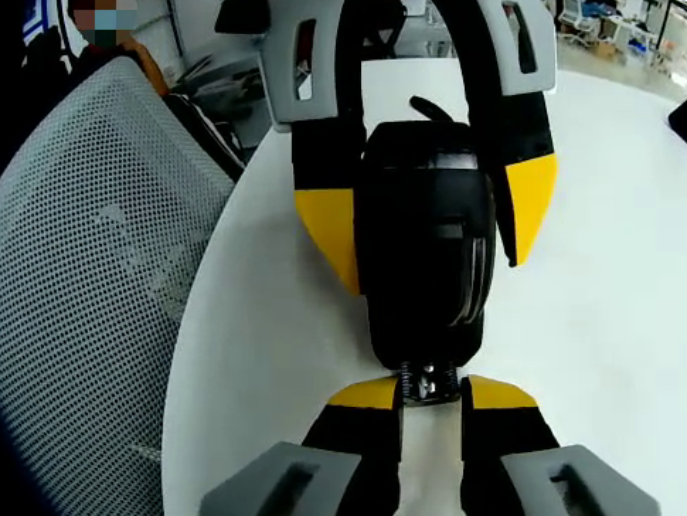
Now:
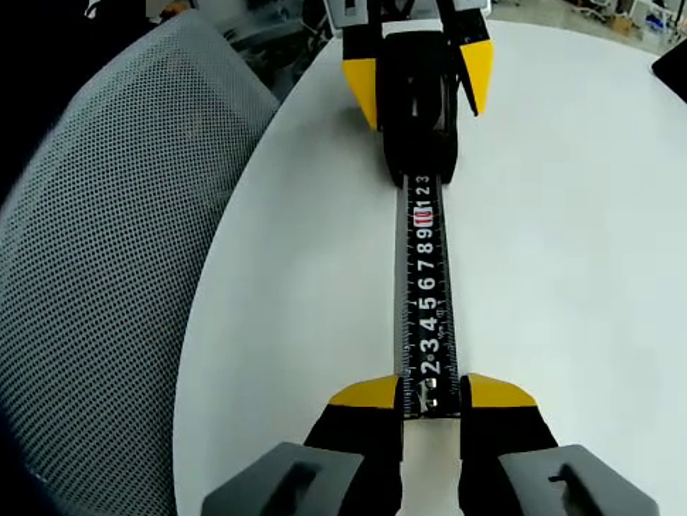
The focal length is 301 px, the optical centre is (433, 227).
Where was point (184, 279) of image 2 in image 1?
[147, 429]
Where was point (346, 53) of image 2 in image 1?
[297, 175]
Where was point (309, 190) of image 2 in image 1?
[270, 368]
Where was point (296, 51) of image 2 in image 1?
hidden
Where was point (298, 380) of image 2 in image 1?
out of view
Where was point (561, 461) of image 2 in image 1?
on the gripper
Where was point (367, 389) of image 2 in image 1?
on the gripper
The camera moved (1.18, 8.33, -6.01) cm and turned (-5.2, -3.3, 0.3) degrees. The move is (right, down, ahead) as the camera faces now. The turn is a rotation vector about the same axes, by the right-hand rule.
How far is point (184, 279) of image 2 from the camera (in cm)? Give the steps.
Same point in image 1: (147, 429)
Lens distortion: too large to triangulate
Estimated depth ≈ 17.0 cm
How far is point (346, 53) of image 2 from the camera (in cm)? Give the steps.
Same point in image 1: (297, 175)
Lens distortion: too large to triangulate
Estimated depth ≈ 15.9 cm
